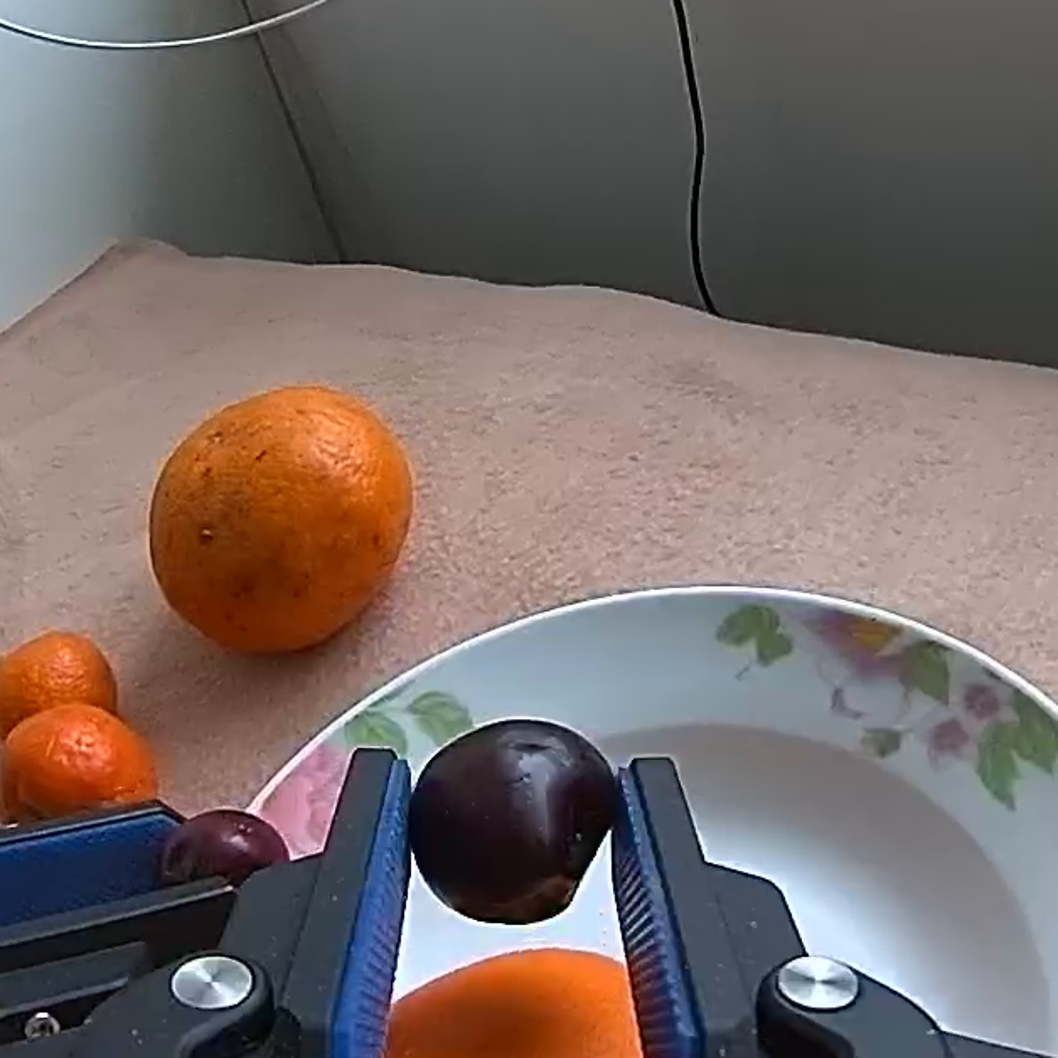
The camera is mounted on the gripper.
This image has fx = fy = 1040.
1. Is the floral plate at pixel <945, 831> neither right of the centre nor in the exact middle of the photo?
no
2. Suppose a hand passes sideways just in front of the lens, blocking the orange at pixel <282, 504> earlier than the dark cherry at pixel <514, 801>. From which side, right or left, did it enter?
left
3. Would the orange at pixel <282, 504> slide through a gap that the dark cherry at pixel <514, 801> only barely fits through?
no
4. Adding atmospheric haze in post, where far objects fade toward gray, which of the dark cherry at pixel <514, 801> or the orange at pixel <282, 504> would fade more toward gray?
the orange
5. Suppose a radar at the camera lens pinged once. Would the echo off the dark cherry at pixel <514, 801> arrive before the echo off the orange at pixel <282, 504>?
yes
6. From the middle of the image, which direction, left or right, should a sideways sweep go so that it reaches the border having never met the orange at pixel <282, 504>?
right
